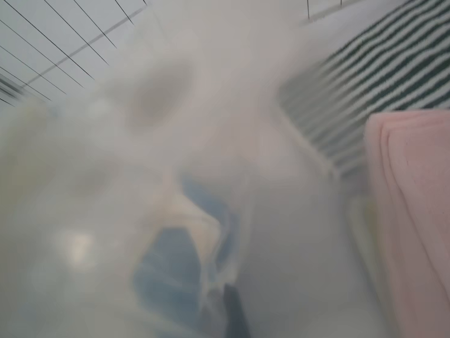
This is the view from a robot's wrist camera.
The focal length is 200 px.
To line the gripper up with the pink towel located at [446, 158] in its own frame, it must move 0.8 inches up.
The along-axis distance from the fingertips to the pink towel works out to 4.7 inches.
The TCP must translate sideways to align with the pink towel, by 8.1 inches to the right.
